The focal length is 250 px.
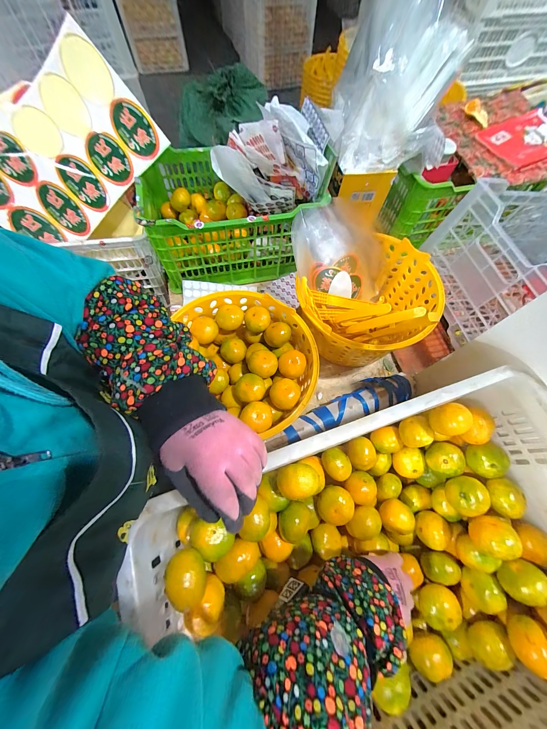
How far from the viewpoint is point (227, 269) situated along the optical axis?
789 mm

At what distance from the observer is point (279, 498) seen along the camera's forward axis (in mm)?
417

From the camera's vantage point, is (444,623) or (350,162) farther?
(350,162)

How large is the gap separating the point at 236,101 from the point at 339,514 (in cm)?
226.3

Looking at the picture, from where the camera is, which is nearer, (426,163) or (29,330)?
(29,330)

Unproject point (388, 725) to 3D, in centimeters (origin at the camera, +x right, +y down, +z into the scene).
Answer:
(17.1, 53.5, 37.2)

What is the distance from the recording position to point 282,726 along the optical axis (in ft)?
0.65

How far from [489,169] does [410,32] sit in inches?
17.96

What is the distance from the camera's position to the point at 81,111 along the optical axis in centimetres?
62.9

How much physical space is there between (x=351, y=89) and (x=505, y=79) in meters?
1.40

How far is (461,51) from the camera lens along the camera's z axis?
457mm

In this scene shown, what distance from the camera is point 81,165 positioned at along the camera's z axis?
0.65 metres

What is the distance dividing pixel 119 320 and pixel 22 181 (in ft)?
2.46

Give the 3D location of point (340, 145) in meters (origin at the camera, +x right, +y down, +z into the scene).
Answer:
(0.167, -0.543, 0.621)

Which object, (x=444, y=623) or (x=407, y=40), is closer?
(x=444, y=623)

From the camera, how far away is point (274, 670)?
223 millimetres

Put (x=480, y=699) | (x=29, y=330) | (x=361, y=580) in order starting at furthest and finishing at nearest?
(x=480, y=699), (x=361, y=580), (x=29, y=330)

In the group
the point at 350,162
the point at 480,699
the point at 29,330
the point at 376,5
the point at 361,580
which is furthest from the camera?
the point at 350,162

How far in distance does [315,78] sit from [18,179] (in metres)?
1.52

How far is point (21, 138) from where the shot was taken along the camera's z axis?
0.64 meters

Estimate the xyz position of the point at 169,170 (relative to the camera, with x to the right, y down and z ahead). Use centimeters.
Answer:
(-31.7, -59.1, 76.5)

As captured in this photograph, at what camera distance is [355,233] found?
663mm

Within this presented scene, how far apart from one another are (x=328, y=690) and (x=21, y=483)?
302mm
